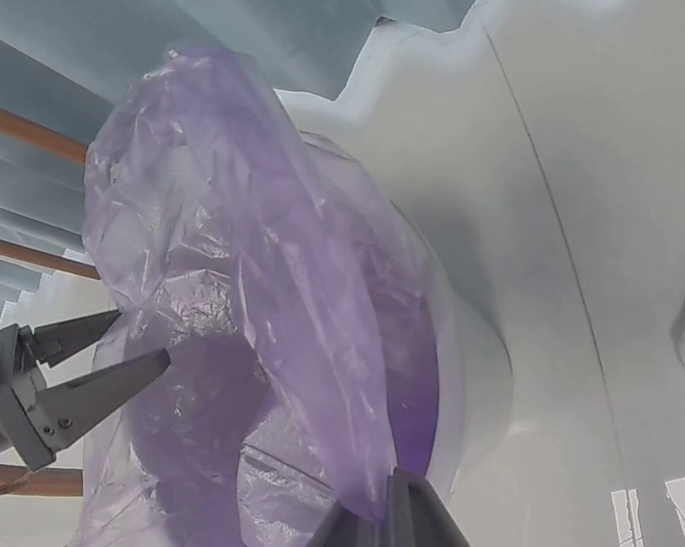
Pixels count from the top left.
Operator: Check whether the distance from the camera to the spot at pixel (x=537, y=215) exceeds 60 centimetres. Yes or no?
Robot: No
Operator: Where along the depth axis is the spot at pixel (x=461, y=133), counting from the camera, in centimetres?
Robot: ~42.7 centimetres
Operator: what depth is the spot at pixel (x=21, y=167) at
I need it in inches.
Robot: ~22.4 inches
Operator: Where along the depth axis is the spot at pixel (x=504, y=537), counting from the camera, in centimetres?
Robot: ~30.2 centimetres
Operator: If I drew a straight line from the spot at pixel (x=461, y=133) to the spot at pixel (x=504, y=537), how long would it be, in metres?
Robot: ~0.402 metres
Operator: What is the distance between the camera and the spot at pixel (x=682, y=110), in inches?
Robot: ~11.6 inches
